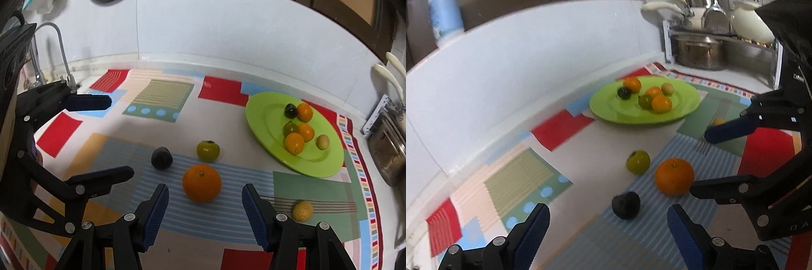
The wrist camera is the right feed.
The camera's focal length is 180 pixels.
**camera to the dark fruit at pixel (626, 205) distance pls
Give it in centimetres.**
Relative to the camera, the dark fruit at pixel (626, 205) sits at a depth of 15.8 centimetres.

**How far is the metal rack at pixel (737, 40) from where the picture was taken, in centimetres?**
Measured from the camera, the metal rack at pixel (737, 40) is 32.1 centimetres away.

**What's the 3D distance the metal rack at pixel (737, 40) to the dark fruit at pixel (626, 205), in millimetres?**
Measured in 3D, the distance from the metal rack at pixel (737, 40) to the dark fruit at pixel (626, 205) is 550 millimetres.

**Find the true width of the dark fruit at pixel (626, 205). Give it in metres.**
To grasp the dark fruit at pixel (626, 205), the gripper must open about 0.028 metres.

